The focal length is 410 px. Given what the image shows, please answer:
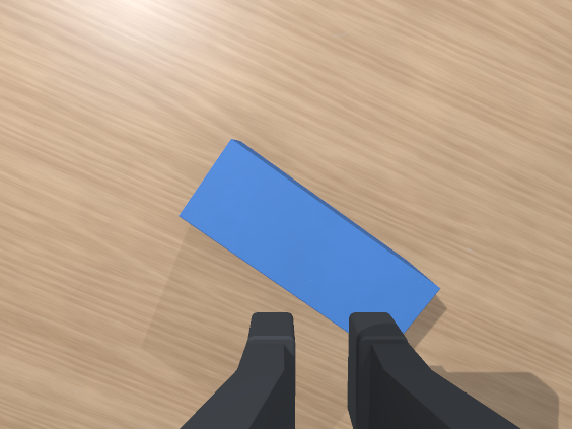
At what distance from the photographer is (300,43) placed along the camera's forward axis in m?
0.254

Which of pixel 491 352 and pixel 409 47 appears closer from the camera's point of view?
pixel 409 47

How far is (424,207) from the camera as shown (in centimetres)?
27.2

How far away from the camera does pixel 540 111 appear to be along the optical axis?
26.4 cm

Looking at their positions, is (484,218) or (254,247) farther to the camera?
(484,218)

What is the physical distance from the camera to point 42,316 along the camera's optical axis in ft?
0.909

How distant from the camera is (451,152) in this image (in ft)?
0.874

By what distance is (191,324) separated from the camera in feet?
0.919

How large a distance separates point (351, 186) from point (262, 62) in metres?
0.095

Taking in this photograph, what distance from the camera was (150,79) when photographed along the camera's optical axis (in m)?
0.255

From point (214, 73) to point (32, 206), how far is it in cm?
14.7

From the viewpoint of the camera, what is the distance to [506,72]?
0.260 meters

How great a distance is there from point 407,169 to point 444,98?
4.9cm

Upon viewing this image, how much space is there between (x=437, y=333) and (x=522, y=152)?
0.426 feet

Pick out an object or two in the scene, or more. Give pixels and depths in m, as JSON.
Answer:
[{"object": "block", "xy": [303, 241], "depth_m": 0.215}]

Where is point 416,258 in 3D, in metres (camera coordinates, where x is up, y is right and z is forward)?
(-0.029, 0.086, 0.277)

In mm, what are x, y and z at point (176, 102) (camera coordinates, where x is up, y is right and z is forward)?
(70, -69, 257)
